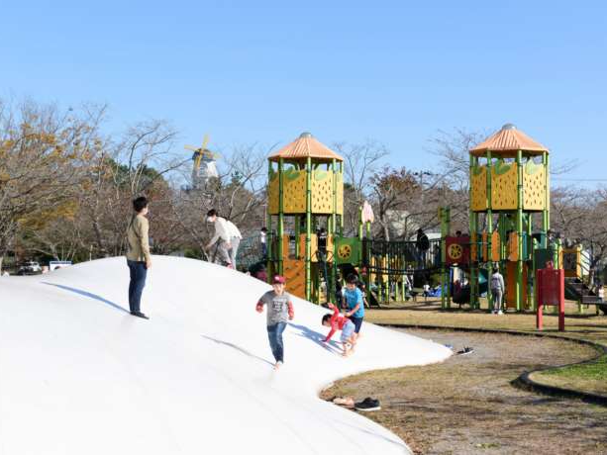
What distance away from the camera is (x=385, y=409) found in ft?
35.9

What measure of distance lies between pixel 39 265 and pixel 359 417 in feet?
195

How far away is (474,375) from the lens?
14266 millimetres

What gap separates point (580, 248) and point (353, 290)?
1931 cm

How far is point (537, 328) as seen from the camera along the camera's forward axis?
77.1 ft

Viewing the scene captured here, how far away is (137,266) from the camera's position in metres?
11.4

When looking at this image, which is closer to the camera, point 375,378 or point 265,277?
point 375,378

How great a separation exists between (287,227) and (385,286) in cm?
2226

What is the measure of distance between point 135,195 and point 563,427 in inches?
1403

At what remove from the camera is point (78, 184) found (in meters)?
33.9

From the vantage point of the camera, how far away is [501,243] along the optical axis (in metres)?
32.6

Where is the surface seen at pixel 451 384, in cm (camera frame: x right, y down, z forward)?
(231, 245, 1321)

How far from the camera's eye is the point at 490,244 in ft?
107

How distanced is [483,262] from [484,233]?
3.78 ft

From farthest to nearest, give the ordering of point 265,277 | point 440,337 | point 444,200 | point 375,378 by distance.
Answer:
point 444,200 → point 265,277 → point 440,337 → point 375,378

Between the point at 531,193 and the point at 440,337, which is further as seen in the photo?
the point at 531,193

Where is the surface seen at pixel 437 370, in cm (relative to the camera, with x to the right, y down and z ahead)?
(237, 254, 1497)

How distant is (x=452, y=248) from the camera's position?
33.9m

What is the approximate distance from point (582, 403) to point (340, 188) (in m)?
24.0

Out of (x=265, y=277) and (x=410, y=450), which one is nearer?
(x=410, y=450)

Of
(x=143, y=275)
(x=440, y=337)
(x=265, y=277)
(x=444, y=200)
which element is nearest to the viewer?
(x=143, y=275)

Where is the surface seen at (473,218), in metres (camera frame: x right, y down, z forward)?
(7.00, -0.39, 34.73)

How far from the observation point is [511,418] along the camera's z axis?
33.5 ft
